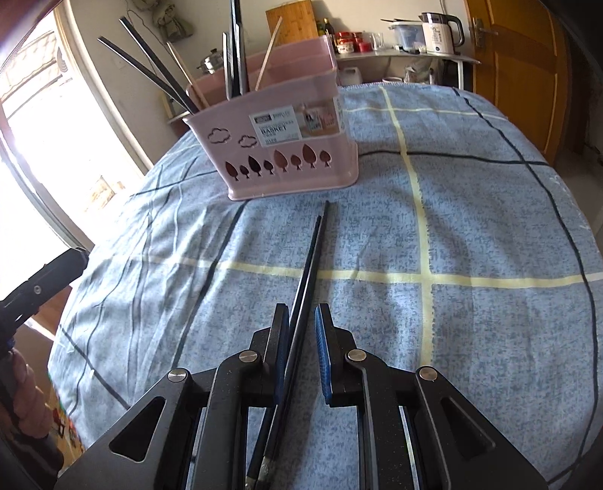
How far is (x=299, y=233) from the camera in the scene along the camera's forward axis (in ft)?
0.622

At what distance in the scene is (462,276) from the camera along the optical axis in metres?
0.124

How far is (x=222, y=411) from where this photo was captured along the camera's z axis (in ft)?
0.169

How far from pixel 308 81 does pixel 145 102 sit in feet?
5.020

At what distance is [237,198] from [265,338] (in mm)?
194

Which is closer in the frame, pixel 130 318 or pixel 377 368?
pixel 377 368

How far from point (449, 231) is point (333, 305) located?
0.102 meters

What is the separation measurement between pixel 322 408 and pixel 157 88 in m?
1.754

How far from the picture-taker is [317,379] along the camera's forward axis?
4.63 inches

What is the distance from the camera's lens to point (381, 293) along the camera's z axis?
0.137 meters

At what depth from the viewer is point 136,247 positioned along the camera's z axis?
0.260m

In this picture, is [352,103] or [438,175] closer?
[438,175]

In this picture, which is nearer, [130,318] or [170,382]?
[170,382]

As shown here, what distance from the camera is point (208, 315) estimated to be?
0.165m

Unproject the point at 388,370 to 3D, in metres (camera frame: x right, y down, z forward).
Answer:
(0.031, 0.041, 0.069)

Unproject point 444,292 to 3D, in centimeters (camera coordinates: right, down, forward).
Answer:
(9.0, 2.4, 12.3)

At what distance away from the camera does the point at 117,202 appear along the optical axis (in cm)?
264.2

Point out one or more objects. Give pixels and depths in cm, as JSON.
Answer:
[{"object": "pink utensil basket", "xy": [286, 151], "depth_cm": 19.6}]
